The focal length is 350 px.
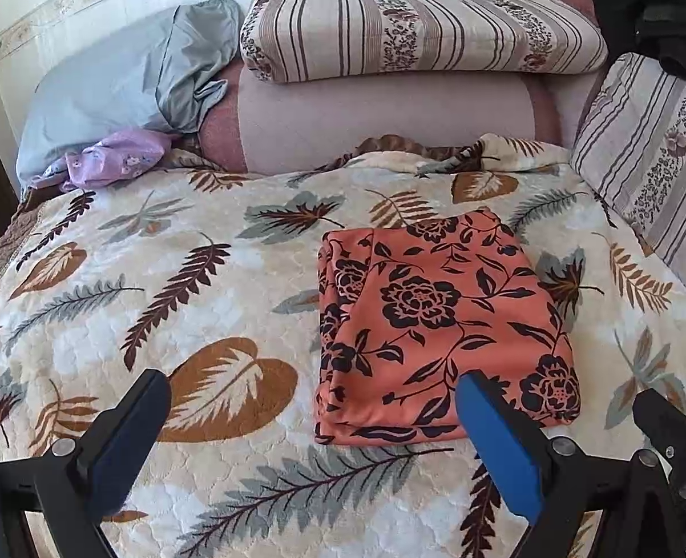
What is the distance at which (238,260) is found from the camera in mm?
437

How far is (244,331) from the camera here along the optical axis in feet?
1.175

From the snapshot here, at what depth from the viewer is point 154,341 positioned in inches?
13.50

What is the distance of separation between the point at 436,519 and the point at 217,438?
7.55 inches

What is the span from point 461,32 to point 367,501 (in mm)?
650

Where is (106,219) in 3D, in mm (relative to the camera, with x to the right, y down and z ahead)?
(-428, -109, 527)

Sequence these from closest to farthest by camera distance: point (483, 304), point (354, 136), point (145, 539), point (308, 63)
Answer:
1. point (145, 539)
2. point (483, 304)
3. point (308, 63)
4. point (354, 136)

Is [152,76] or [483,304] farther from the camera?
[152,76]

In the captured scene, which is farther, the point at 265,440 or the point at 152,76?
the point at 152,76

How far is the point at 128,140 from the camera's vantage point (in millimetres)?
549

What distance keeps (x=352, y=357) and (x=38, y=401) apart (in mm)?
345

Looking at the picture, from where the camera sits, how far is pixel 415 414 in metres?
0.240

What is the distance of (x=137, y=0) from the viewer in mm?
584

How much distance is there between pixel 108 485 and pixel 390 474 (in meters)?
0.233

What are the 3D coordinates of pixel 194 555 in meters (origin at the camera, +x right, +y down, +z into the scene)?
(-0.105, 0.209, 0.185)

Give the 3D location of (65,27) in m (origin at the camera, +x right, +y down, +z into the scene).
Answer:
(-0.780, -0.734, 0.567)

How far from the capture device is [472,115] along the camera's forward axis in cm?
61.5

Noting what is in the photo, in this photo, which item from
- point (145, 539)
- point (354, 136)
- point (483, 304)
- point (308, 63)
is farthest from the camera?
point (354, 136)

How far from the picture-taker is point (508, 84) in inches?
23.84

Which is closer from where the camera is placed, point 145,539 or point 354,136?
point 145,539

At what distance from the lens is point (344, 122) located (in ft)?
2.013

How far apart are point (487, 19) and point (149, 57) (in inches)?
27.38

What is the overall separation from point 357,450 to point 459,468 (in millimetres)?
85
